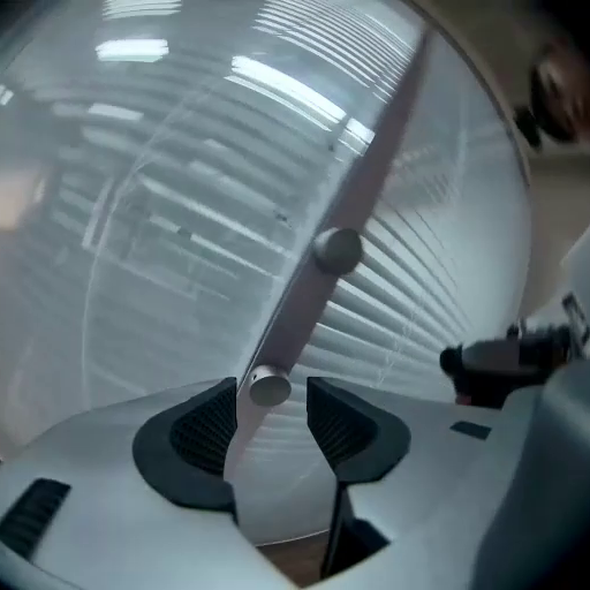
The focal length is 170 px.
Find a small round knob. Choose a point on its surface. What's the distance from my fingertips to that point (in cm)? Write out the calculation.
Where the fingertips would meet: pixel (285, 373), depth ≈ 11.0 cm
Small round knob: pixel (338, 247), depth ≈ 9.1 cm
Forward = object depth − fingertip depth = 9.1 − 11.0 = -1.9 cm
Right of the fingertips ≈ 2.8 cm
Down from the fingertips ≈ -7.9 cm
Distance = √(forward² + right² + down²) = √((-1.9)² + 2.8² + (-7.9)²) = 8.6 cm
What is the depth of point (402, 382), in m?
0.197
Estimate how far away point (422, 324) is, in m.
0.181
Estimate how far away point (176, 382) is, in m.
0.135
